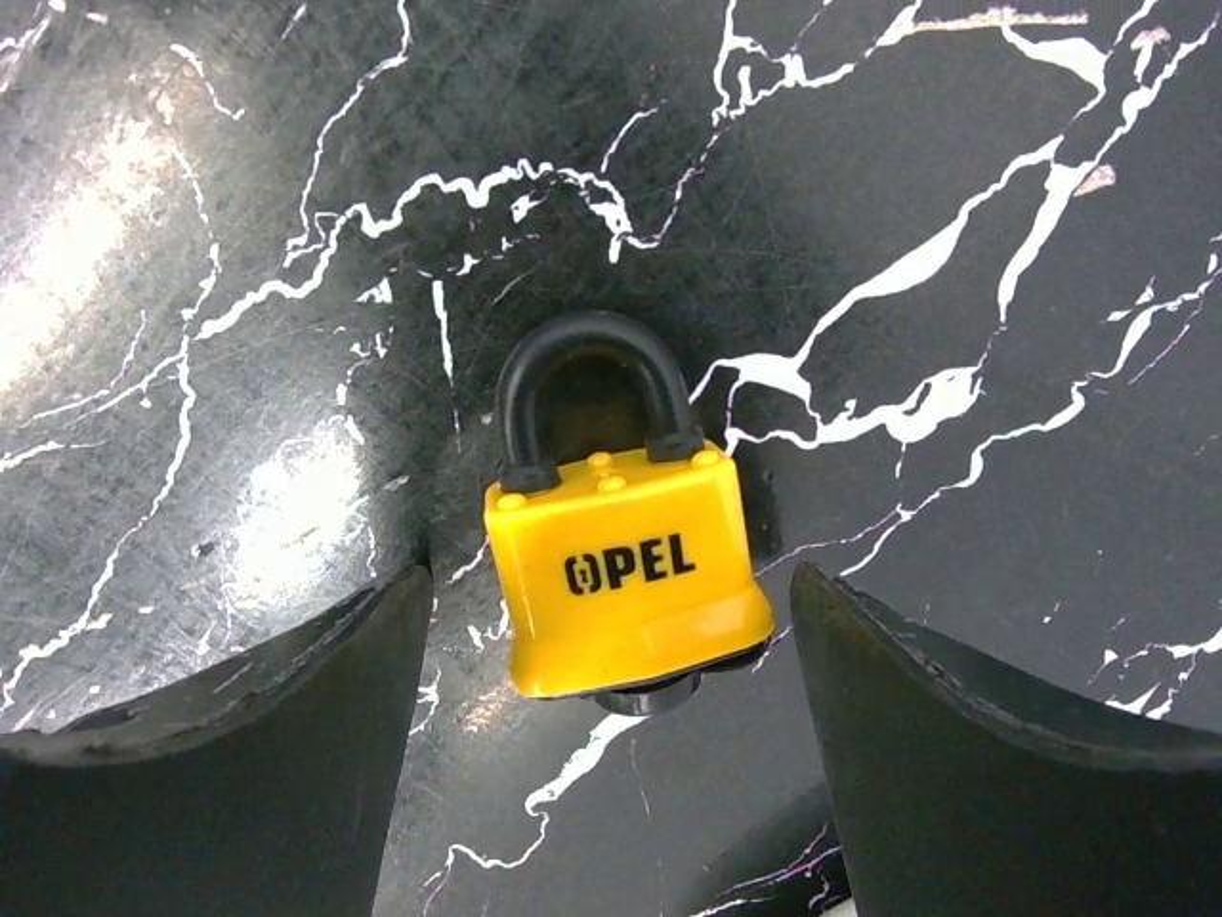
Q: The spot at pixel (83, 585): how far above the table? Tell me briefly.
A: It's 0.0 centimeters up.
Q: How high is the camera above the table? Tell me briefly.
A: The camera is at 13.7 centimeters.
